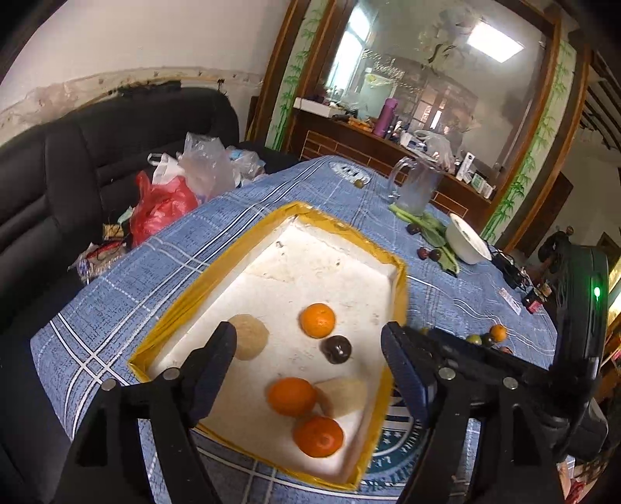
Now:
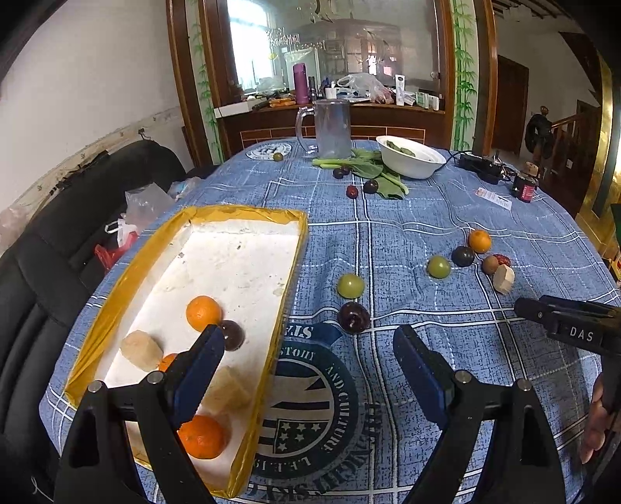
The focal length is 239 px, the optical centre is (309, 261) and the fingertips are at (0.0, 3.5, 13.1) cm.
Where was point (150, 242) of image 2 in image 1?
[261, 220]
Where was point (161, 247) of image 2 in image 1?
[268, 230]
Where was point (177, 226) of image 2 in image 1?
[285, 215]
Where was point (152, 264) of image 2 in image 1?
[256, 244]
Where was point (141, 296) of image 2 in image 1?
[235, 272]
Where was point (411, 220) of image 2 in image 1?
[460, 298]
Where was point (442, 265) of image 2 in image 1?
[477, 342]
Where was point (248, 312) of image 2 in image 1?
[351, 331]
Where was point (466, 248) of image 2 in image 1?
[490, 335]
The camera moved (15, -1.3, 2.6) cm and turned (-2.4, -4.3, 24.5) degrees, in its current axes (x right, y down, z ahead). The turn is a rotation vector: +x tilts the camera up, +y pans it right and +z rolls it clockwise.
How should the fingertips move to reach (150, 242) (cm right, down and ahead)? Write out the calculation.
Match in image 1: (261, 220)
Lens distortion: too large to triangulate
Estimated depth ~ 25.1 cm
Right of the camera ~ -19.8 cm
Down from the camera ~ -2.4 cm
Offset = (right, down, depth) - fingertips = (-19.8, -2.4, 25.1) - (0.0, 3.5, 13.1) = (-19.8, -5.9, 12.0) cm
Between the fingers? no
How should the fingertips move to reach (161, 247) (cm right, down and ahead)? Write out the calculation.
Match in image 1: (268, 230)
Lens distortion: too large to triangulate
Estimated depth ~ 26.9 cm
Right of the camera ~ -19.3 cm
Down from the camera ~ -1.8 cm
Offset = (right, down, depth) - fingertips = (-19.3, -1.8, 26.9) - (0.0, 3.5, 13.1) = (-19.3, -5.3, 13.8) cm
Between the fingers? no
